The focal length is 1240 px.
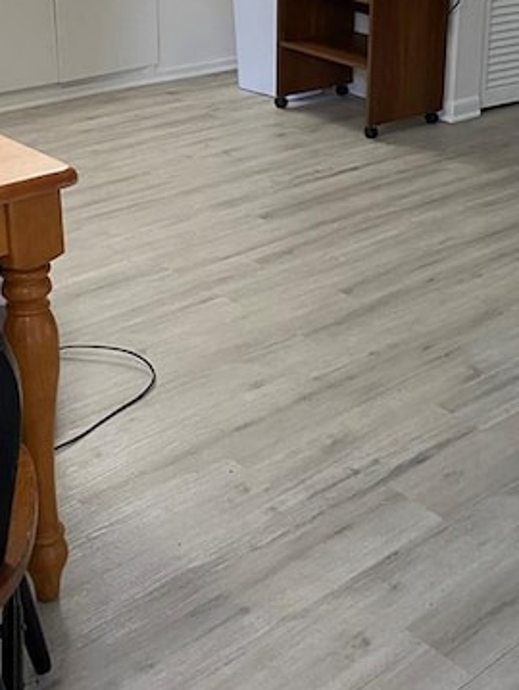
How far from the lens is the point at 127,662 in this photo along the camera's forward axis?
2.01m

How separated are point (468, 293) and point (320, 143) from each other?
132cm

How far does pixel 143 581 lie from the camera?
2181 millimetres

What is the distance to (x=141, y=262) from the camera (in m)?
3.37

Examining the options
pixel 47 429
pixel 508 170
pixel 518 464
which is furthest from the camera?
pixel 508 170

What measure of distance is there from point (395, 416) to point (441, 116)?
222cm

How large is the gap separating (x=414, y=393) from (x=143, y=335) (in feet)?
2.21

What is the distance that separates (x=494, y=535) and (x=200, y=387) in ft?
2.55

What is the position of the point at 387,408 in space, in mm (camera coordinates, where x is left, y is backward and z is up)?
(-273, -2674, -133)

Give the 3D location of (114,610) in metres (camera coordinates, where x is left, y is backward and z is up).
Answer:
(0.23, -2.12, -0.42)

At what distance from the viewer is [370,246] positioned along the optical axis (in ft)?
11.4

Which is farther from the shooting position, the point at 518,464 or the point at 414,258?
the point at 414,258

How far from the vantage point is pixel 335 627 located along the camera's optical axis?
6.77 ft

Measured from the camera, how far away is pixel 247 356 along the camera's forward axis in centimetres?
289

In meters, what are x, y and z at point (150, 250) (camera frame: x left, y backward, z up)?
(0.30, -3.45, 0.26)

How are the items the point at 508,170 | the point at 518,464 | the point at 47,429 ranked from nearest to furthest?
the point at 47,429, the point at 518,464, the point at 508,170

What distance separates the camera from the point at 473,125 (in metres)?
4.55

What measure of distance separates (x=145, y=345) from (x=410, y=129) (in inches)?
75.3

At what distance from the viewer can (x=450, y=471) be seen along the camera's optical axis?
2.45 metres

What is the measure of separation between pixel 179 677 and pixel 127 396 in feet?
2.83

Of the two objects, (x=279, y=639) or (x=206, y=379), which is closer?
(x=279, y=639)

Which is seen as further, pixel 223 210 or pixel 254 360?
pixel 223 210

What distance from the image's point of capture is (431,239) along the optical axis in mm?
3512
